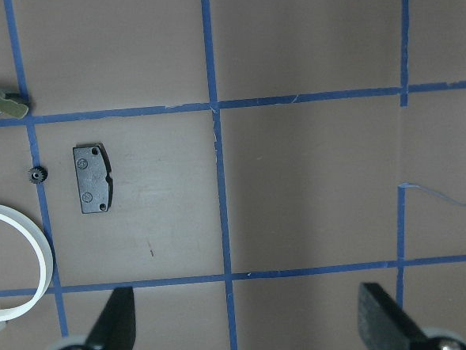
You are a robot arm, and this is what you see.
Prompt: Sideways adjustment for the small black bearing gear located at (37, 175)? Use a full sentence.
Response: The left/right displacement of the small black bearing gear located at (37, 175) relative to the tool tip is 9.8 in to the left.

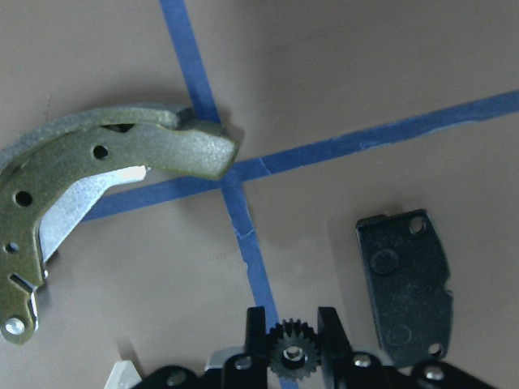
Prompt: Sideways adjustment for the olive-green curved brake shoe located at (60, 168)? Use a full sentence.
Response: The left/right displacement of the olive-green curved brake shoe located at (60, 168) relative to the tool tip is 3.9 in to the left.

